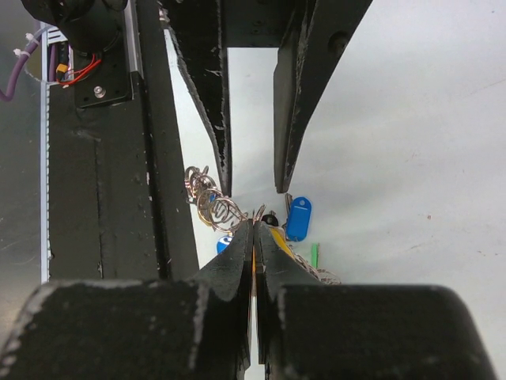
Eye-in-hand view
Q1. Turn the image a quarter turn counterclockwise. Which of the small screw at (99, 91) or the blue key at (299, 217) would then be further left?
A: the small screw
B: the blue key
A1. A

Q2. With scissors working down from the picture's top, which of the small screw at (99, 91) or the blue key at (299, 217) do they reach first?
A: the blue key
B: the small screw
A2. B

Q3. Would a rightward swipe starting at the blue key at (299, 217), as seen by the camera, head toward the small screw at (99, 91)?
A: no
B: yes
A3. A

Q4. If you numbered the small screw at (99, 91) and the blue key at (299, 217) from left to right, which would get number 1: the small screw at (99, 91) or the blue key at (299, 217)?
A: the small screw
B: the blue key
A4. A

